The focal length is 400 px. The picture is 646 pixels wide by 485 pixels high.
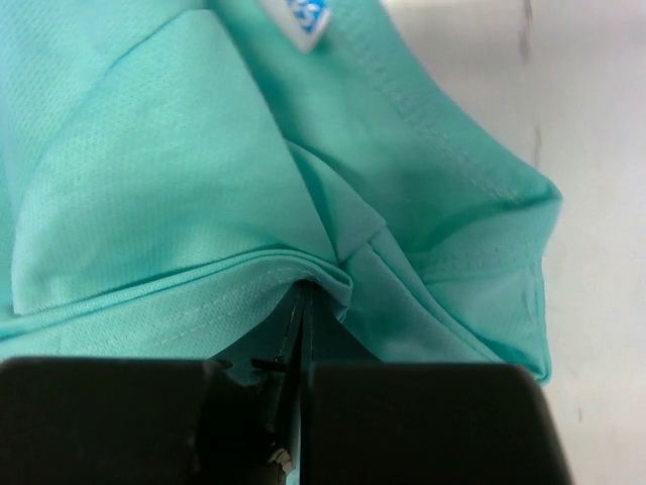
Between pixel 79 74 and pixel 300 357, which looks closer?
pixel 300 357

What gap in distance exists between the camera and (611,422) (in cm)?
15.6

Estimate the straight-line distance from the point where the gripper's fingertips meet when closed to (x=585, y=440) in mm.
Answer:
132

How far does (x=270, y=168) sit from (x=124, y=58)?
49mm

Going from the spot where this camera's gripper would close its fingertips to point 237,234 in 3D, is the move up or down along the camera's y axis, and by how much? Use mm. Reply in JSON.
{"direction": "up", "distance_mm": 21}

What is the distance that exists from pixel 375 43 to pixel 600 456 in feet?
0.609

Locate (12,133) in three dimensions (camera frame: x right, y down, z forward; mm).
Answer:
(-91, -34, 114)

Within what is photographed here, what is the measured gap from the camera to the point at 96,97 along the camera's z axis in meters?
0.109

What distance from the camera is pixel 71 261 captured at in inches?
4.93

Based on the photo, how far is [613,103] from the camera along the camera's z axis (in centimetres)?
10.7

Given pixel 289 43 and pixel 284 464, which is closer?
pixel 284 464

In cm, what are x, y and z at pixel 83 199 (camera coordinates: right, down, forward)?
(-7.1, -1.5, 11.6)

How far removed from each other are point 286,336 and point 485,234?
0.069m

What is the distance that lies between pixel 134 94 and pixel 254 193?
0.042 meters

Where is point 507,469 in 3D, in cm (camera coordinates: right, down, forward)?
(1.3, 1.6, 2.8)

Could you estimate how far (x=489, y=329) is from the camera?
0.132 m

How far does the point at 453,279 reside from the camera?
0.417 ft

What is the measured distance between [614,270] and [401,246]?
7.0 cm

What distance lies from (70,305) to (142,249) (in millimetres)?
35

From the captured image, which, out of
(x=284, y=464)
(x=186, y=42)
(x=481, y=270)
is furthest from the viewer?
(x=481, y=270)

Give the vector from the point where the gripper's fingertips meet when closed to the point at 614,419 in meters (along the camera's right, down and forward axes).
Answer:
(0.122, 0.051, 0.006)

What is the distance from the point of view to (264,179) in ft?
0.382

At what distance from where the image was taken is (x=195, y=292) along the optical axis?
129 millimetres

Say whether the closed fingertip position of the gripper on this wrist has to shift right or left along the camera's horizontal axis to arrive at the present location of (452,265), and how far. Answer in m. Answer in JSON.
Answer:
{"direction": "right", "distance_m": 0.048}

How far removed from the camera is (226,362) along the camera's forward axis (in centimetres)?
7.5

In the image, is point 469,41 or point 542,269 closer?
point 469,41

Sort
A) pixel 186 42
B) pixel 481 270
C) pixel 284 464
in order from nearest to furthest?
pixel 284 464
pixel 186 42
pixel 481 270
